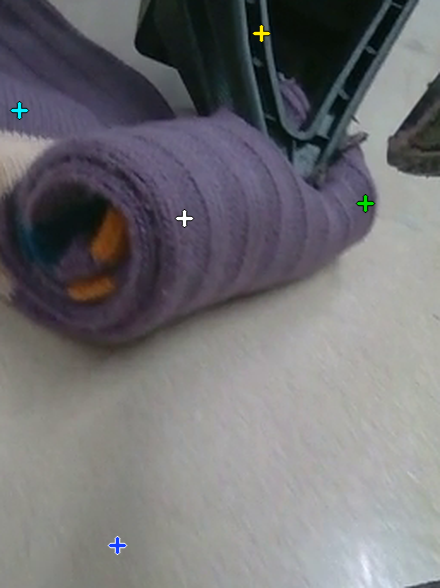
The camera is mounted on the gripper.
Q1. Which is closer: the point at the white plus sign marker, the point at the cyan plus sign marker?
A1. point at the white plus sign marker

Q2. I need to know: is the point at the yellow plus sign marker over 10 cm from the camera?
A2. yep

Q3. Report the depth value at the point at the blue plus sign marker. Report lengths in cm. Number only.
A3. 10.2

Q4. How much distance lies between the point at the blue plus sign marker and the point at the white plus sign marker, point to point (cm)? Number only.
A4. 6.4

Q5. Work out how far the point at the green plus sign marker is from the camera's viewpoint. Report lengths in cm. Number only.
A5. 18.4

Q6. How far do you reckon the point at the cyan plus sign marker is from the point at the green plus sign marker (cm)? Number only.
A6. 9.1

